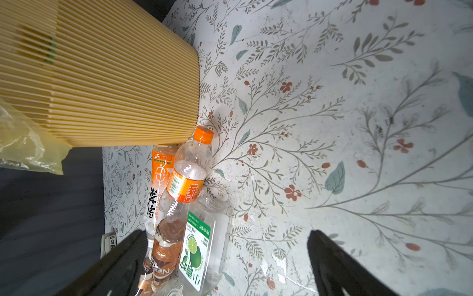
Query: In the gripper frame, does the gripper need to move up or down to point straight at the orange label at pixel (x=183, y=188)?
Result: down
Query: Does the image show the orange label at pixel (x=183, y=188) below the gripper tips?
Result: no
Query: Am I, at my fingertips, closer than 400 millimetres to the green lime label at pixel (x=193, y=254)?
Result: yes
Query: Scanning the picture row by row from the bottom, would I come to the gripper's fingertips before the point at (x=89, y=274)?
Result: no
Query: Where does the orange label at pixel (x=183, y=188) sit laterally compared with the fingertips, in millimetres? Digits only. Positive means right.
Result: -68
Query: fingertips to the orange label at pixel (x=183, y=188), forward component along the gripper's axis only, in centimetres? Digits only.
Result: 14.2
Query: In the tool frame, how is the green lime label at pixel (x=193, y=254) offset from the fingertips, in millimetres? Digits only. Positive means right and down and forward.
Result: (-52, 168, 96)
